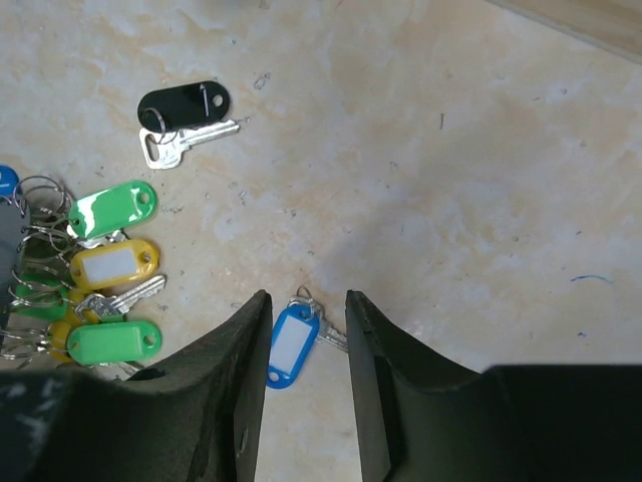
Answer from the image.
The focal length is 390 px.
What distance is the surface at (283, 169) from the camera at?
20.0 centimetres.
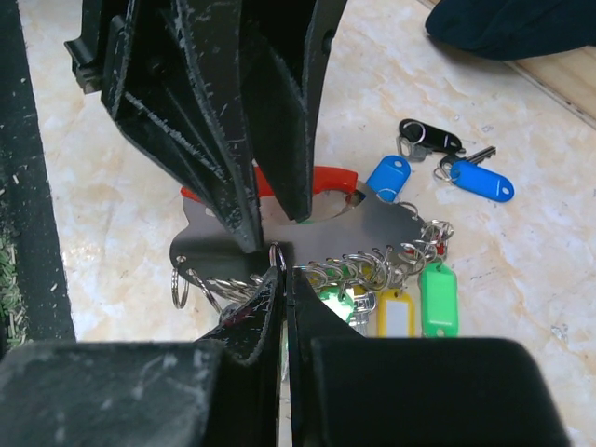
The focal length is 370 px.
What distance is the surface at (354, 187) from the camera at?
23.4 centimetres.
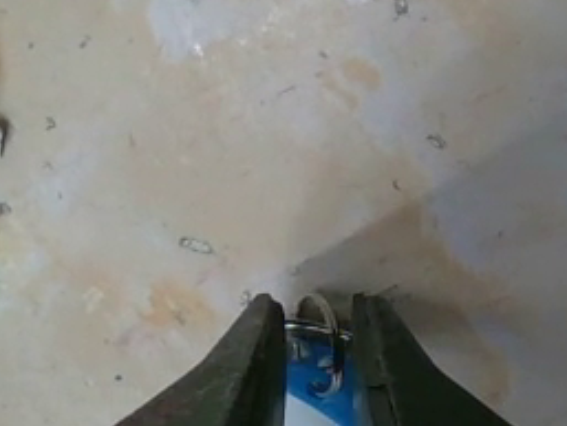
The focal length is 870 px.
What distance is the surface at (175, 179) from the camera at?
15.6 centimetres.
